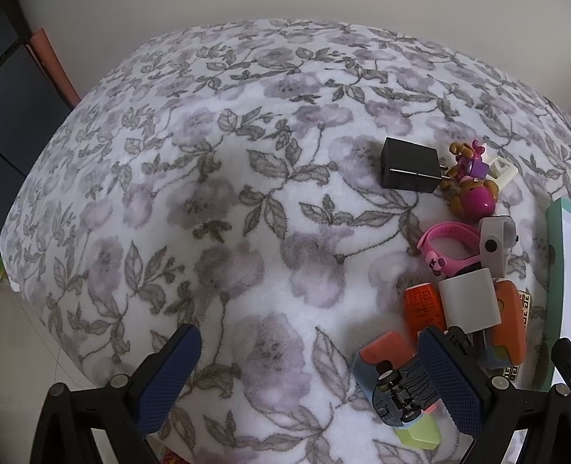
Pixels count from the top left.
**Question:** Measure the flowered blanket at <227, 222> to the upturned toy car at <396, 392>, straight line.
**Answer:** 18.6 cm

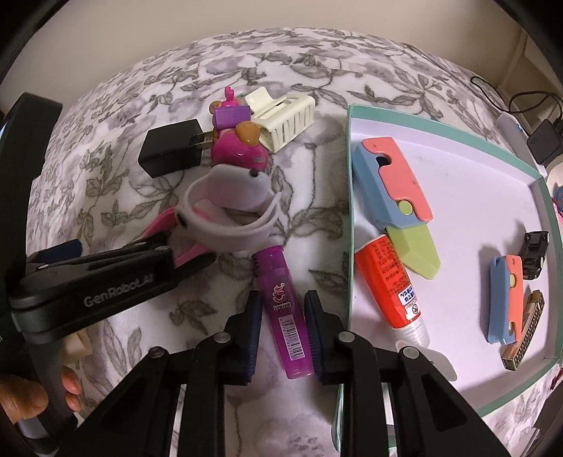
**Question:** Measure the surface at <424, 139> to the teal-rimmed tray at <350, 176>, straight line.
**Answer:** 10.5 cm

